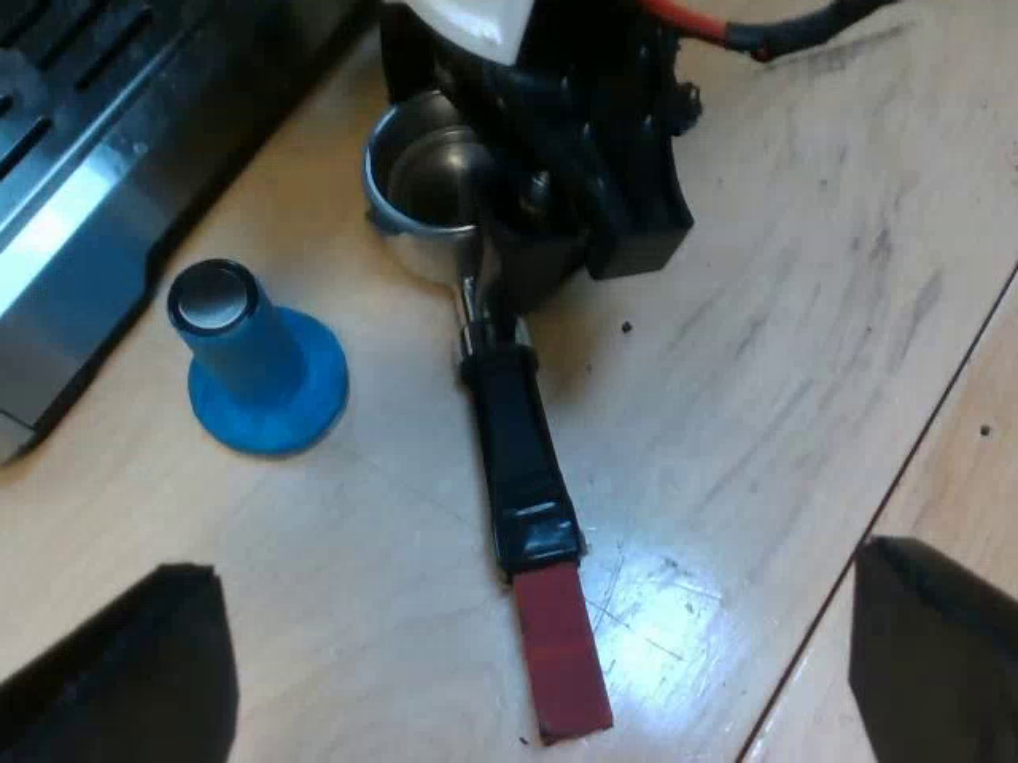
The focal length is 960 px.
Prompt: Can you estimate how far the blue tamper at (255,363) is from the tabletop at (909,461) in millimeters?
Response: 207 mm

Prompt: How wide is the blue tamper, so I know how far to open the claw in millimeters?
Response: 47 mm

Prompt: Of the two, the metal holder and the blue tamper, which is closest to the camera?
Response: The blue tamper

